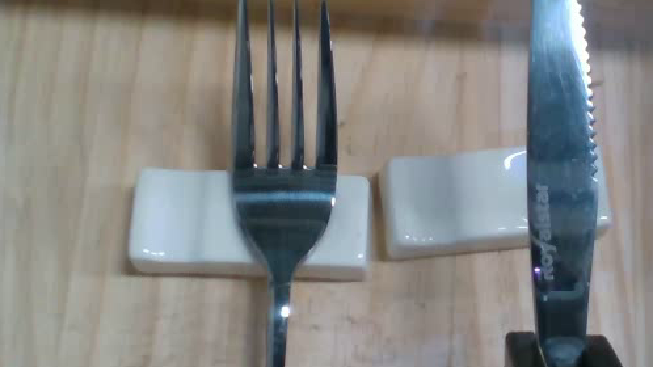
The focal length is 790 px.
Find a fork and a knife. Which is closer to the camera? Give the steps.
Fork: at (285, 203), depth ~ 24.6 cm
Knife: at (561, 146), depth ~ 17.4 cm
Depths: 17.4 < 24.6
Closer to the camera: knife
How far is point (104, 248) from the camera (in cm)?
25.9
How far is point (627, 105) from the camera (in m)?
0.287
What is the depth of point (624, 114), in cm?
28.6
